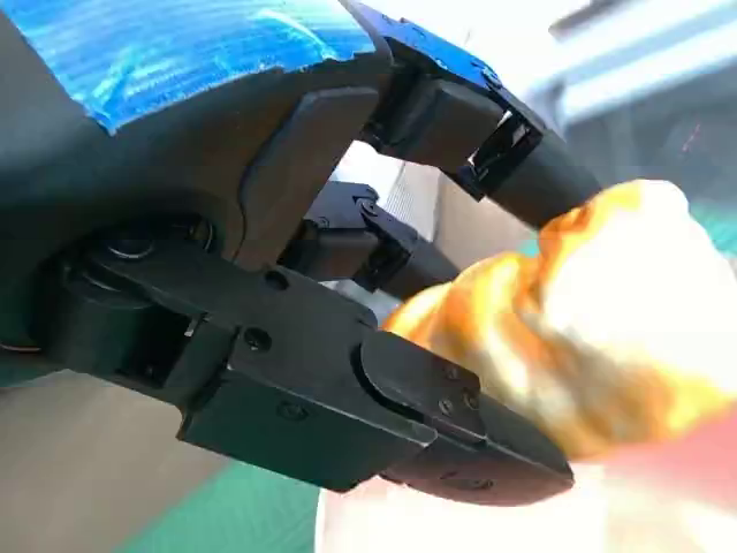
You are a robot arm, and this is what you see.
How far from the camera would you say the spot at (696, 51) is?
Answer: About 29.6 in.
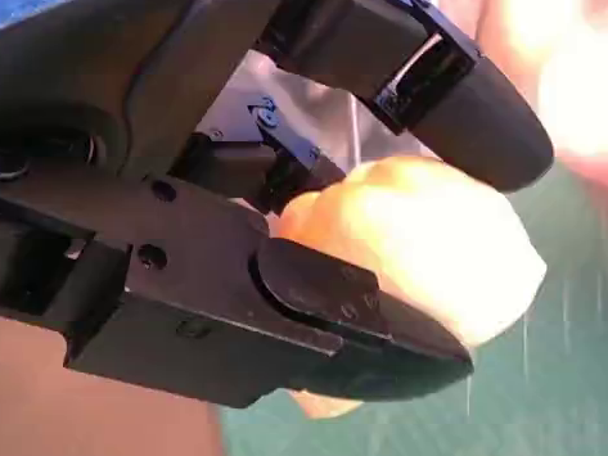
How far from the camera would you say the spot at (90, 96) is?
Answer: About 2.4 in.
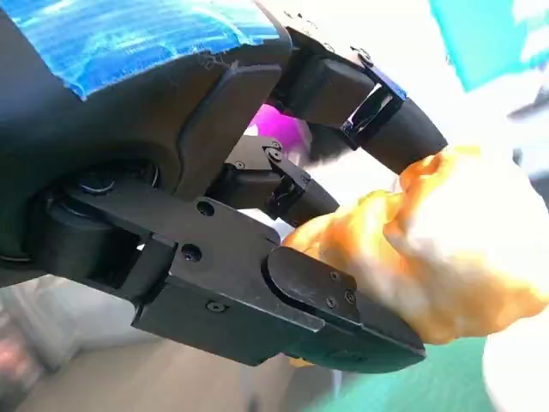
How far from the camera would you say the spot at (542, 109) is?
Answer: About 35.6 in.
